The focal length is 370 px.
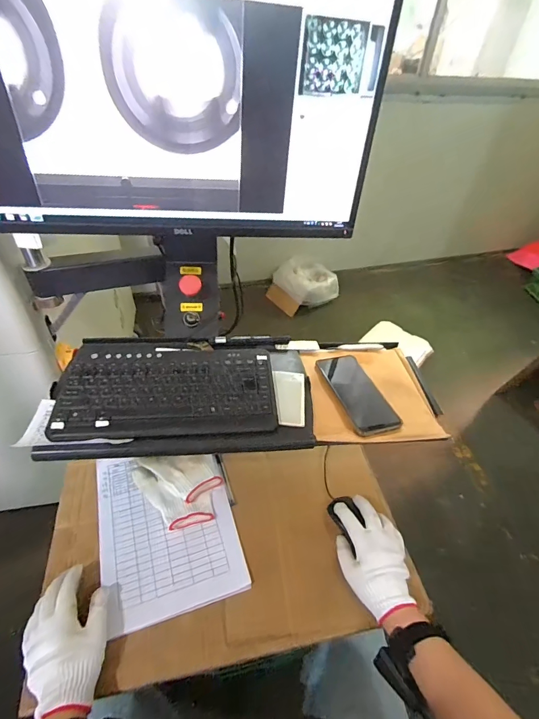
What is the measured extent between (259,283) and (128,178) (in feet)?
5.319

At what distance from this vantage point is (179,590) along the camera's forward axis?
0.546 metres

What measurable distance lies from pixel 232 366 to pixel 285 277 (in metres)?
1.598

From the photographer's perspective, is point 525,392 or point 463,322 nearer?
point 525,392

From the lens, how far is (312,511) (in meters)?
0.648

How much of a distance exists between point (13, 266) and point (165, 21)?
0.486m

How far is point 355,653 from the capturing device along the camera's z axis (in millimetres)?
628

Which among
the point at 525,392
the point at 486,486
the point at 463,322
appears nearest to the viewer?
the point at 486,486

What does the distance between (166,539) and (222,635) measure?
0.527 feet

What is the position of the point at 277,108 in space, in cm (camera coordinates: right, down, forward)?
(1.1, -33.3, 48.9)

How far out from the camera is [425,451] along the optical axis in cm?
142.2

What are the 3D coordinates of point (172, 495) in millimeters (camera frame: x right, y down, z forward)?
(-167, 234, 635)

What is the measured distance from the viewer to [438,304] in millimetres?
2236

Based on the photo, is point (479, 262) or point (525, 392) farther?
point (479, 262)

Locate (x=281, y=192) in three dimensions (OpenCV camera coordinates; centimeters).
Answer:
(1.8, -25.1, 55.5)

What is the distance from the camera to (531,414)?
1578 millimetres

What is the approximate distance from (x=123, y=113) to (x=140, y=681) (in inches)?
28.89

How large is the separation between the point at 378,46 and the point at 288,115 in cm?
13.4

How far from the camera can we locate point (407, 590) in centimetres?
54.0

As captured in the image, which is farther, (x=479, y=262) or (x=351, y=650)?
(x=479, y=262)

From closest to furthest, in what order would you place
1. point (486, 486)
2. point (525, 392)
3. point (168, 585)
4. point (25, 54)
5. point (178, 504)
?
point (25, 54) < point (168, 585) < point (178, 504) < point (486, 486) < point (525, 392)

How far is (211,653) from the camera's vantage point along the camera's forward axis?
1.655ft

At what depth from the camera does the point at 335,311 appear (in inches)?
87.30
